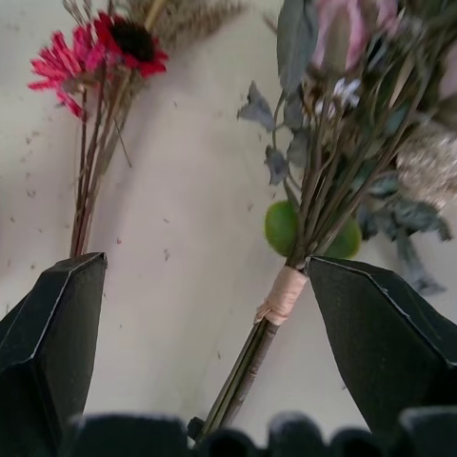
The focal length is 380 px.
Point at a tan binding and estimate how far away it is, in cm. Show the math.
Location: (283, 293)
Edges: (269, 320), (297, 270)
Size in pixels = √((297 - 269)² + (320 - 270)²) = 57 px
Real size ≈ 2.5 cm
Distance = focal length × real size / size in pixels = 380 × 2.5 / 57 = 16.7 cm
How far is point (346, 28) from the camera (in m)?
0.154
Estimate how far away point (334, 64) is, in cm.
15.9
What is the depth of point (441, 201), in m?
0.167
